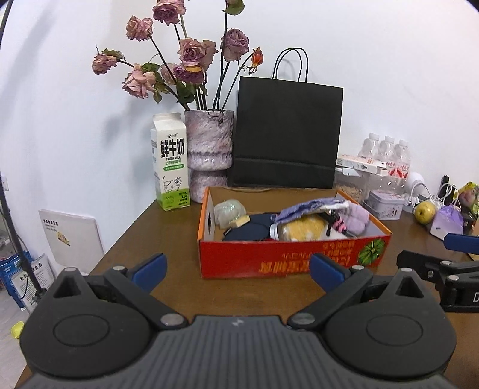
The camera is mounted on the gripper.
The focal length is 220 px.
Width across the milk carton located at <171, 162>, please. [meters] Close to 0.080 m.
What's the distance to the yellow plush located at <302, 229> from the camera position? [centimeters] The camera is 36.8 cm from the yellow plush located at <302, 229>.
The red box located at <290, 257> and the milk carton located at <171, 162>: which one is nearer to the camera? Closer: the red box
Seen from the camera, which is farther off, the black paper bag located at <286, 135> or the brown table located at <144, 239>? The black paper bag, by depth.
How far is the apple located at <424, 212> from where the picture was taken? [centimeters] I'd say 47.5 cm.
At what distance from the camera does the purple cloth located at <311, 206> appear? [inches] Roughly 13.7 in from the viewpoint.
